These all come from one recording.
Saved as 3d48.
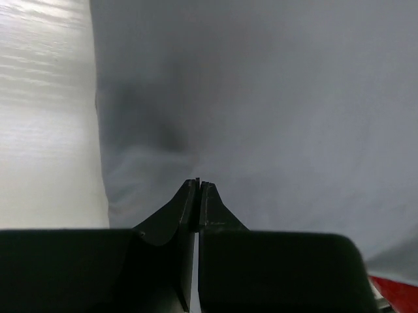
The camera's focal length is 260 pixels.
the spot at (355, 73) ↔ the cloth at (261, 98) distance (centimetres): 7.5
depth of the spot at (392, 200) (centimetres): 30.4
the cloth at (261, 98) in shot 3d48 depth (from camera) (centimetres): 17.3
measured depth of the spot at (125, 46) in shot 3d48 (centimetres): 13.0
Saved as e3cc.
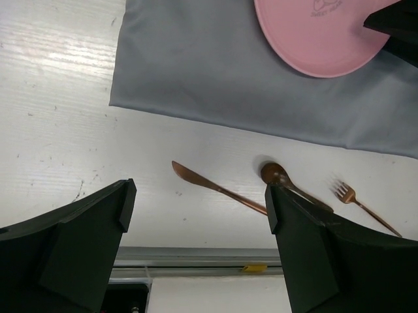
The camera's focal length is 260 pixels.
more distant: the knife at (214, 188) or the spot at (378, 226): spot at (378, 226)
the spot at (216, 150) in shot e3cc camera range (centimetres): 33.4
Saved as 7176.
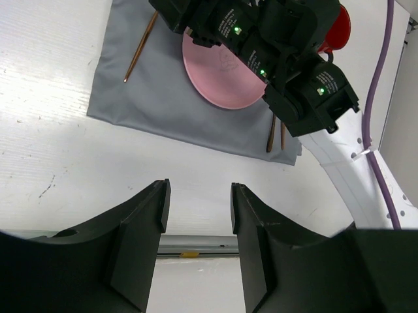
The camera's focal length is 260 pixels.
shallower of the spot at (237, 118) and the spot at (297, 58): spot at (297, 58)
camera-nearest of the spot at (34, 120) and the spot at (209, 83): spot at (34, 120)
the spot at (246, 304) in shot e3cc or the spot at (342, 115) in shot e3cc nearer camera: spot at (342, 115) in shot e3cc
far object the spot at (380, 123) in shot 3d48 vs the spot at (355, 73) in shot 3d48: spot at (380, 123) in shot 3d48
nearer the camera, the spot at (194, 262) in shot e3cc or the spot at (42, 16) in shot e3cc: spot at (42, 16) in shot e3cc
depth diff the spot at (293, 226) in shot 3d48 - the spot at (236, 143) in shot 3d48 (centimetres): 8.0
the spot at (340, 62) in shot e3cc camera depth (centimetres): 32.3
